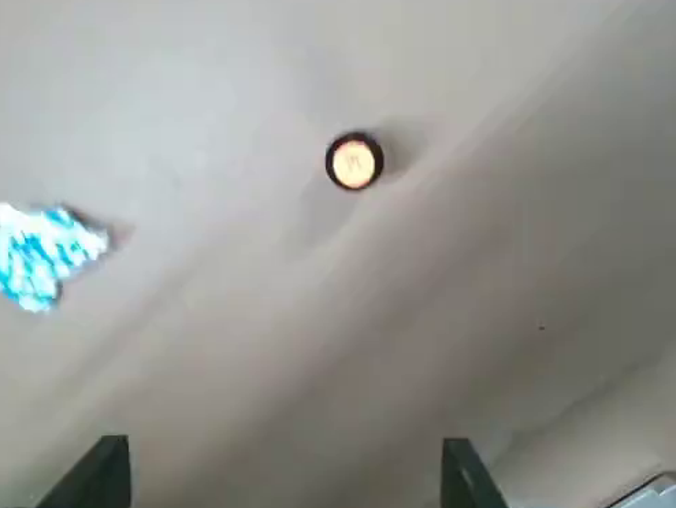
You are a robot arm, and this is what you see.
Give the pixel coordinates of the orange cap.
(355, 163)
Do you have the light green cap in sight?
No
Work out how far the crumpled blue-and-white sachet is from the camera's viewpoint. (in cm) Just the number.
48.5
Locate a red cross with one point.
Can't see any red cross
